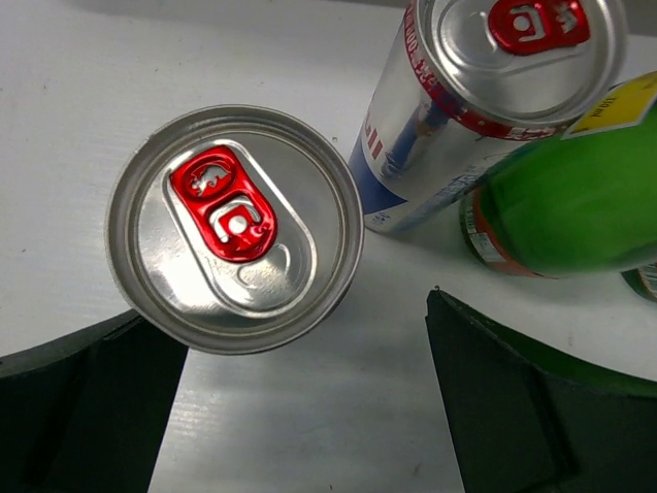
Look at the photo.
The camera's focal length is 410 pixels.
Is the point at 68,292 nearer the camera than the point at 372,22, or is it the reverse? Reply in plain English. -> The point at 68,292 is closer to the camera.
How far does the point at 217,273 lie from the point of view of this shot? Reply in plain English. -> 8.3 centimetres.
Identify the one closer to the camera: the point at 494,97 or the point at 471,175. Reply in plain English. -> The point at 494,97 is closer.
